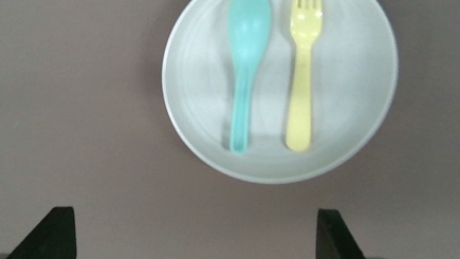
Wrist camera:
> If the arm reached for the image centre instead of the plate seen at x=353, y=76, which way would it need to shift to reach the plate seen at x=353, y=76, right or left?
right
> If a hook dragged the plate seen at x=353, y=76 horizontally until it reached the nearer side edge of the picture, would it move left or right?
right
